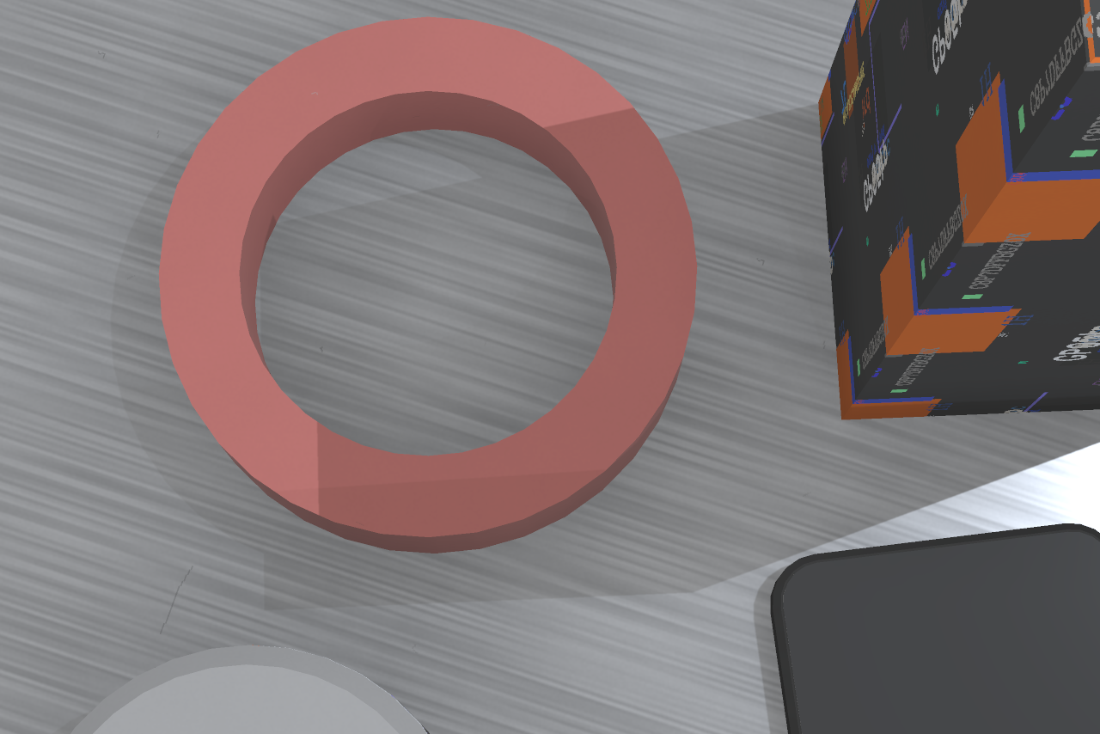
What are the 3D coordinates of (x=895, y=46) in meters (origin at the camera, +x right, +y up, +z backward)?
(0.059, 0.055, -0.367)

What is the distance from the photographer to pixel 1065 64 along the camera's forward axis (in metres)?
0.254

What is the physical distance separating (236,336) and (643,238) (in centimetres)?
8.4

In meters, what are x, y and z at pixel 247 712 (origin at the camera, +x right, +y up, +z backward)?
(-0.057, -0.065, -0.401)

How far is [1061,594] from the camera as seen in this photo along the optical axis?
43.3 centimetres

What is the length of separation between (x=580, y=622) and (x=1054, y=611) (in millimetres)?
96

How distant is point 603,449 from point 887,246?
7.4cm

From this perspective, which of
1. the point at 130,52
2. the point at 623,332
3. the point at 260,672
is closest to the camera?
the point at 260,672

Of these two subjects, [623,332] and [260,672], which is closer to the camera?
[260,672]

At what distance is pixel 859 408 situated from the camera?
0.437m

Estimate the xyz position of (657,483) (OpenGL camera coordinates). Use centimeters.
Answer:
(2.2, -2.4, -44.6)

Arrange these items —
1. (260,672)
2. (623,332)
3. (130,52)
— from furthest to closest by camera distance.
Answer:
(130,52) > (623,332) > (260,672)

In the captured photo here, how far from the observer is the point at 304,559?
0.442 meters

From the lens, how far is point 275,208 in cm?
45.1

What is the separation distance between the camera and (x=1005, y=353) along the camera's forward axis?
392 mm

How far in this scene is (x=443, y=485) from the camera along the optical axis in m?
0.421

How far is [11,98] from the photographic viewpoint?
46.4 cm

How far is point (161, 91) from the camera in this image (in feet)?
1.523

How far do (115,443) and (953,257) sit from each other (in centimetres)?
19.8

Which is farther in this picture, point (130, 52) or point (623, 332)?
point (130, 52)

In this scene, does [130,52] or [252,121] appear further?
[130,52]

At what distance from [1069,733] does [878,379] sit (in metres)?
0.083

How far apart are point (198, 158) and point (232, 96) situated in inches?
1.29
